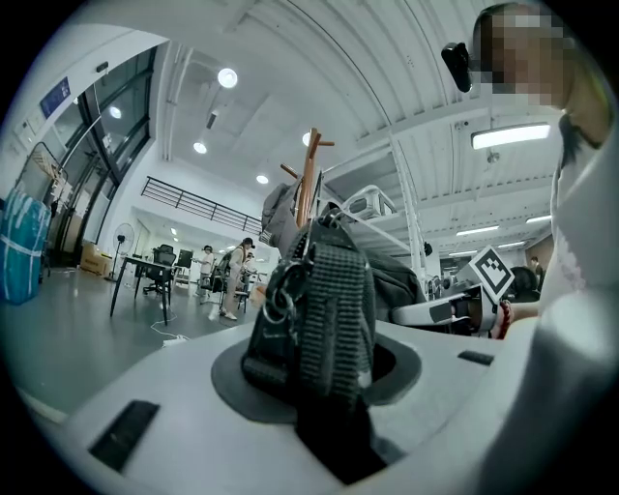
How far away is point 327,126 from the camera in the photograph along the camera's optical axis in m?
1.420

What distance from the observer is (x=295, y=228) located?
34.0cm

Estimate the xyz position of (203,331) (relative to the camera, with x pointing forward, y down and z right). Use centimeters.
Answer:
(143.1, 110.6, -136.4)

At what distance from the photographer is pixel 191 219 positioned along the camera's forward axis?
445.3cm

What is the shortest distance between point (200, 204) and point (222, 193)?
999 mm

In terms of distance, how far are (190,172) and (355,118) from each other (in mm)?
6074

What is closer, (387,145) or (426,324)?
(426,324)

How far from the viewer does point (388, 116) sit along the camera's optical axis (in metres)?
1.213

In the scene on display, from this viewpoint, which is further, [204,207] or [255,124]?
[204,207]

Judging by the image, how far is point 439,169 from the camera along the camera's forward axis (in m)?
1.733

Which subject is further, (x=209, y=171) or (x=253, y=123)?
(x=209, y=171)

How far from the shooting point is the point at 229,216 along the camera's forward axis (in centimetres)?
544.0

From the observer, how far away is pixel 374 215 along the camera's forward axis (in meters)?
0.708

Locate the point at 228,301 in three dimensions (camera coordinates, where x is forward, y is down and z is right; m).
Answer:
(2.389, 1.063, -1.533)

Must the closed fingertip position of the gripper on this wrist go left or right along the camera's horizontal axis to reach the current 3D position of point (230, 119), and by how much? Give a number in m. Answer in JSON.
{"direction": "left", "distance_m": 2.335}

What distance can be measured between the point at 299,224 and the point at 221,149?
5802 mm

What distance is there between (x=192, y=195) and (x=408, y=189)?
6339 millimetres

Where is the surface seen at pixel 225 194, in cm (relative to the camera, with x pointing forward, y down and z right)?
(531.9, -202.4, -351.6)

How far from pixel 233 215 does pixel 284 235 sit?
618.7 centimetres

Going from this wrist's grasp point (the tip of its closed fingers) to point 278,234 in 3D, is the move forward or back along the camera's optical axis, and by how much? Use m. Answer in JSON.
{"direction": "forward", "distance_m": 0.241}

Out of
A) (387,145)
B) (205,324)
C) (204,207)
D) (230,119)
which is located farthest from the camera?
(204,207)

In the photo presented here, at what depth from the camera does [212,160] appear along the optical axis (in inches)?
175.13

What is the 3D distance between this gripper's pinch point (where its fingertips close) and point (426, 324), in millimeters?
114

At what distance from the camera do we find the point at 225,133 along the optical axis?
352.7cm

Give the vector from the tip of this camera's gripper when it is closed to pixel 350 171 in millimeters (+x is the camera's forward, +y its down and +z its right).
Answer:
(815, -553, 261)

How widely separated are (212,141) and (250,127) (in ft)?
4.748

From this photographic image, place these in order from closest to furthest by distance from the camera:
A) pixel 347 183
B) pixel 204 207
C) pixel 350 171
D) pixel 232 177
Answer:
pixel 350 171
pixel 347 183
pixel 204 207
pixel 232 177
